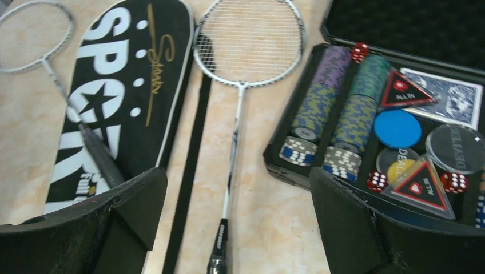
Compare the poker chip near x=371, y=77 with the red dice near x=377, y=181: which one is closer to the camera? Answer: the red dice
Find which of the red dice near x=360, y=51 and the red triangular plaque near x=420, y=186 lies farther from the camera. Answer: the red dice
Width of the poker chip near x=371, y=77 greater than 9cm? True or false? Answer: false
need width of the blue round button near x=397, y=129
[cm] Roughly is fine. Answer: 5cm
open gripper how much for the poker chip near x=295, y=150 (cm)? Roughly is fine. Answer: 4cm
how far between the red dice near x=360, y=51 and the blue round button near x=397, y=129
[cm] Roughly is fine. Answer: 12cm
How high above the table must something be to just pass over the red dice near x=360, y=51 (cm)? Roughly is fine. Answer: 7cm
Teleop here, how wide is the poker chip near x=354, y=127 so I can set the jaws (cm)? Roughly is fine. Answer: 4cm
